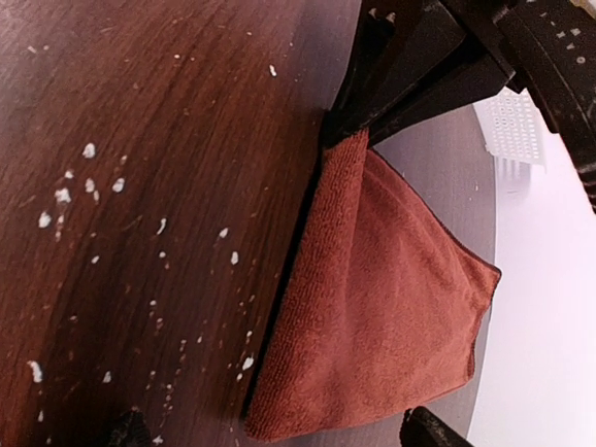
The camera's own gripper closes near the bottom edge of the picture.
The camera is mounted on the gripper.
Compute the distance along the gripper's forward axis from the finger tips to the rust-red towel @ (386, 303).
The approach-axis offset between the TCP and the rust-red towel @ (386, 303) is 9.0 cm.
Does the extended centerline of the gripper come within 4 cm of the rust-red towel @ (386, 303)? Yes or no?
No
